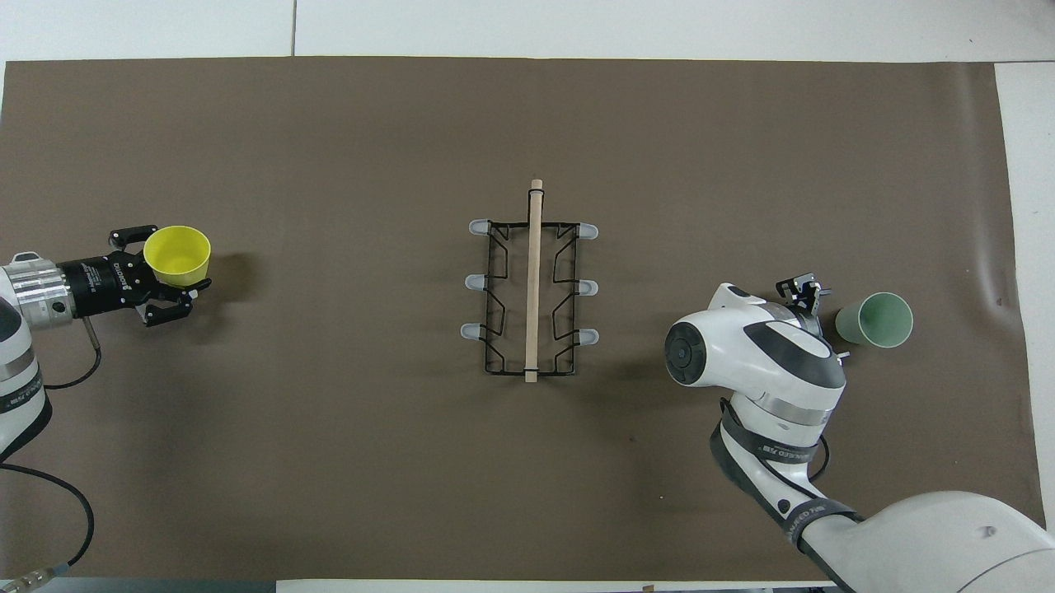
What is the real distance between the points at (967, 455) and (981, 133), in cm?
49.6
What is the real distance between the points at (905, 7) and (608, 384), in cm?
77.9
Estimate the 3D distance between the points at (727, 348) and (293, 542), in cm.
66.1
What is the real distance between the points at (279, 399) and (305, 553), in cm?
22.3
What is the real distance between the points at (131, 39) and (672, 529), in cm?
114.2
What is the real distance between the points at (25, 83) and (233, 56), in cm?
33.9
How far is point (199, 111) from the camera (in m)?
0.891
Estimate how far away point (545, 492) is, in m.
0.820
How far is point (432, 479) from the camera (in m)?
0.826
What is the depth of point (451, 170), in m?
0.882
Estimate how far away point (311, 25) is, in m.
0.909
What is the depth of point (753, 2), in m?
0.915
